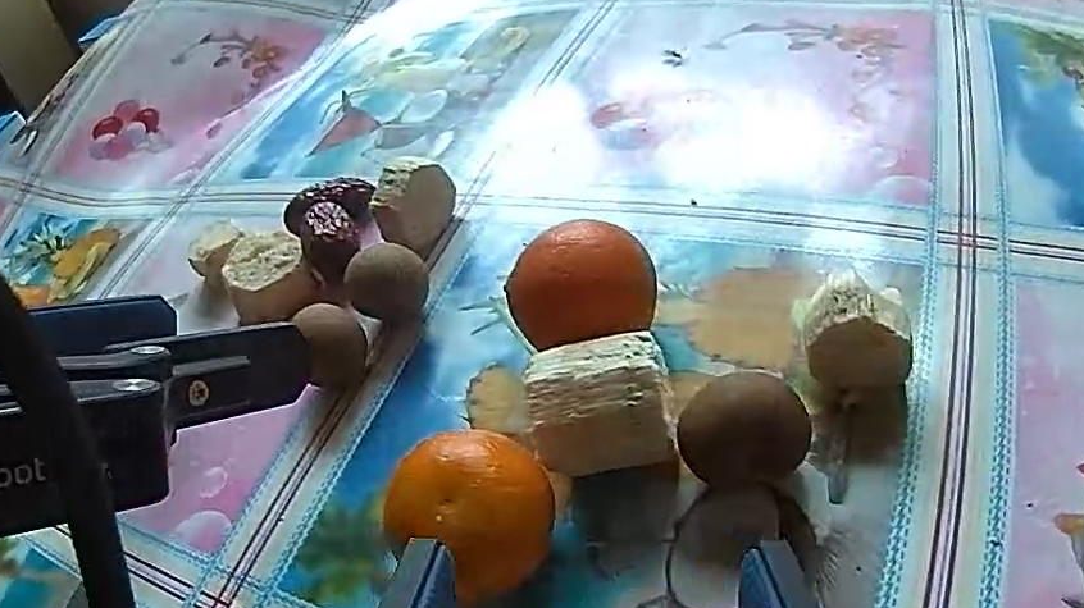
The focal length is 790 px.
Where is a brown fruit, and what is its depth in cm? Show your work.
Location: (746, 428)
Edge pixels: (678, 435), (809, 421)
Size in pixels = sqrt((809 - 678)**2 + (435 - 421)**2) = 132 px
Actual size ~ 2.6 cm
Distance from the camera = focal length * actual size / size in pixels = 790 * 2.6 / 132 = 15.6 cm
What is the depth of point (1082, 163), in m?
0.20
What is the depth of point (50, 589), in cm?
18.3
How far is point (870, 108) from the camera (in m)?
0.23
